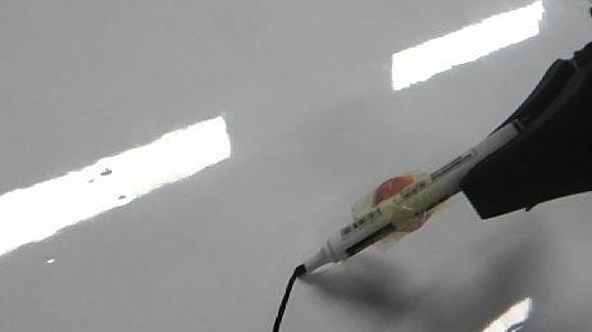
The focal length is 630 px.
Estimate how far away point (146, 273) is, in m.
0.299
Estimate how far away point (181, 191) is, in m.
0.327
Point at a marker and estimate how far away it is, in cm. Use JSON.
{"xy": [419, 199], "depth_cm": 29.2}
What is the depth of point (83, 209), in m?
0.304
